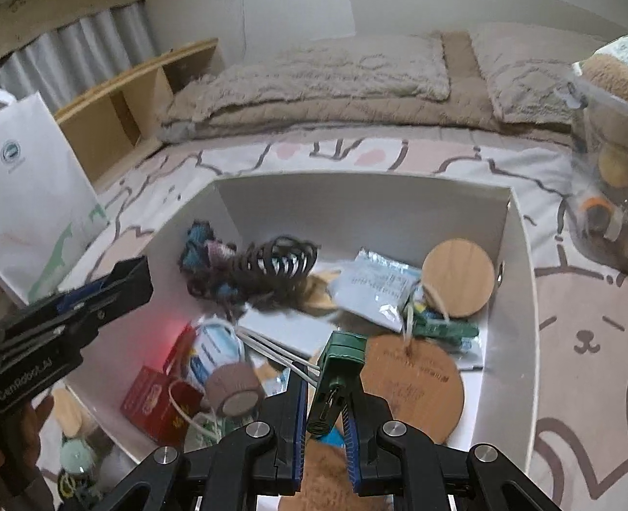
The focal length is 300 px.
more distant of the small brown cylinder near [234, 391] / the dark green plastic clip near [336, 374]	the small brown cylinder
farther of the round wooden lid near [455, 274] and the round cork-like disc near [411, 388]	the round wooden lid
the wooden shelf near [136, 101] distance to camera	898 millimetres
